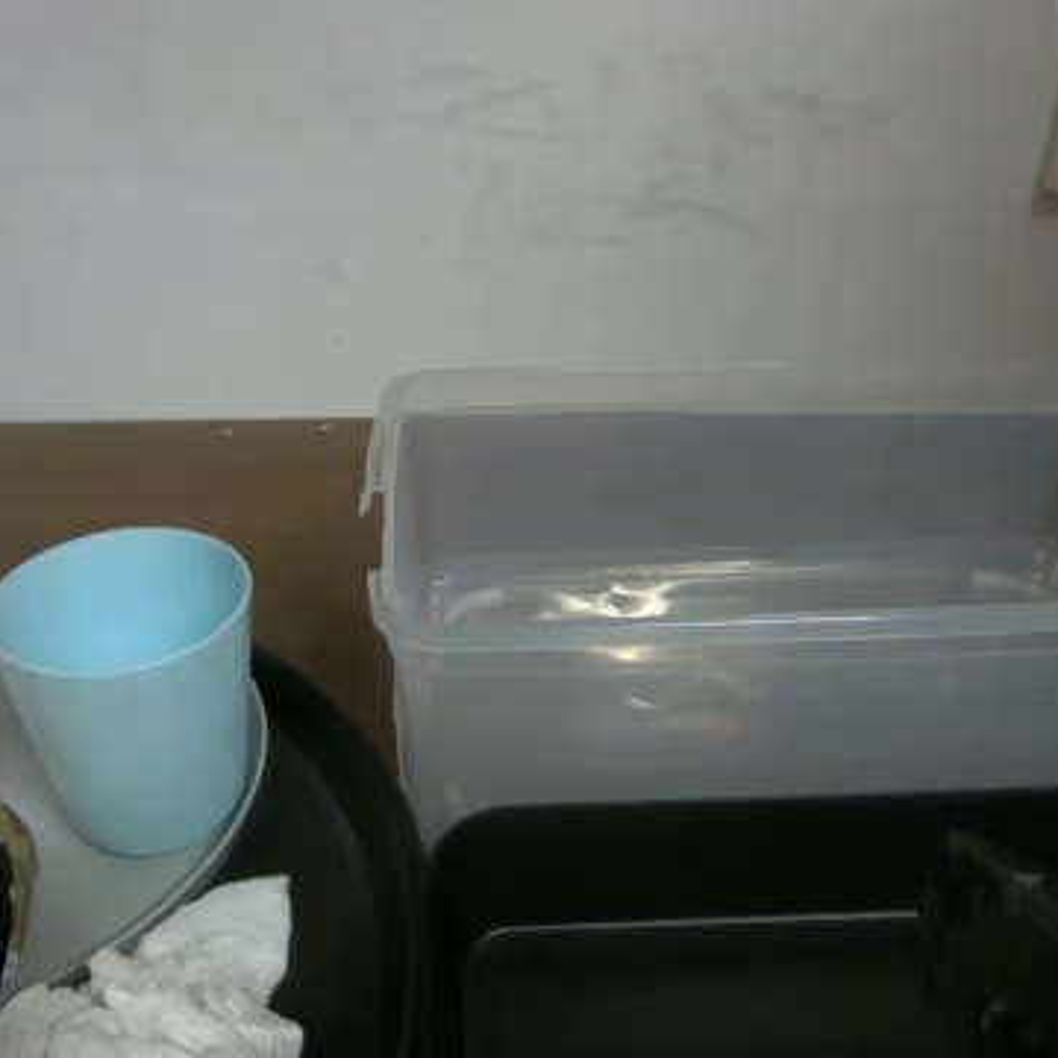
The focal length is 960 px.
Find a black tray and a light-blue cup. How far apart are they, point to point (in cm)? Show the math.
Black tray: at (648, 927), depth ≈ 28.6 cm
Light-blue cup: at (119, 615), depth ≈ 31.9 cm
Offset across the image ≈ 19.3 cm
Depth offset = 31.9 − 28.6 = 3.3 cm
Total distance = √(offset across the image² + depth offset²) = √(19.3² + 3.3²) = 19.6 cm
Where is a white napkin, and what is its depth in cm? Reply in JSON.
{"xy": [168, 1003], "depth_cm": 23.0}
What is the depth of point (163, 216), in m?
0.571
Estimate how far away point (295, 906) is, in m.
0.293
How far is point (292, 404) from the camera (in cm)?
63.0
